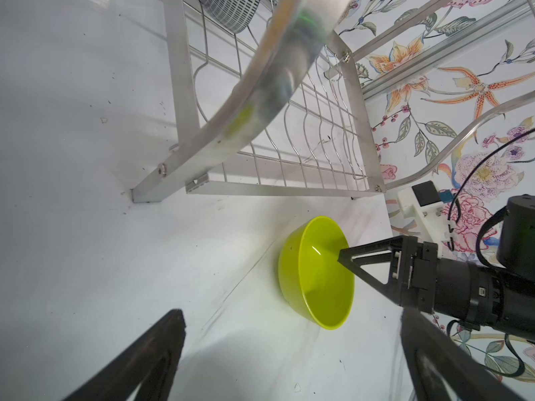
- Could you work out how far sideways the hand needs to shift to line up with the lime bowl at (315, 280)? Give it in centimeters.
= right: 3.2
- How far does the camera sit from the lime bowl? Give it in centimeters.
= 29.6
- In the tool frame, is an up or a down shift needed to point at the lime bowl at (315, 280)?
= down
